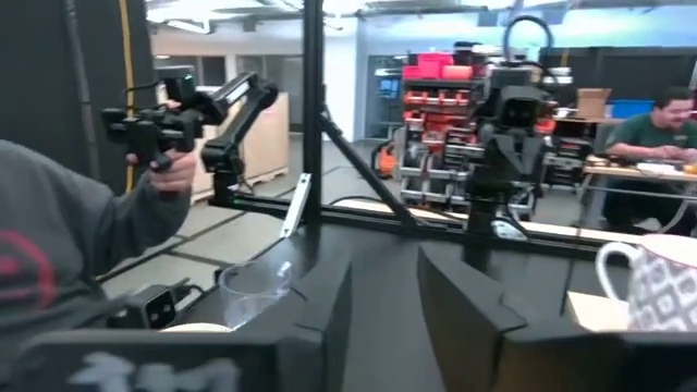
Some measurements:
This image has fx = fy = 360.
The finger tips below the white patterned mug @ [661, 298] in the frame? no
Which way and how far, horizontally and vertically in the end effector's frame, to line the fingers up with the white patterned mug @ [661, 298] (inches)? 9.8 inches right / 4.9 inches down
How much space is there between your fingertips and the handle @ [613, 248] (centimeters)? 32.8 centimeters
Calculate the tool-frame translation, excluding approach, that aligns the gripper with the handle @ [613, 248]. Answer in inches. 9.4 inches right / 4.2 inches down
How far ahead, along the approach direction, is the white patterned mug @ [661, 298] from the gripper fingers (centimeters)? 14.9 centimeters
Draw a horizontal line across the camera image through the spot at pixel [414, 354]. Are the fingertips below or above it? above
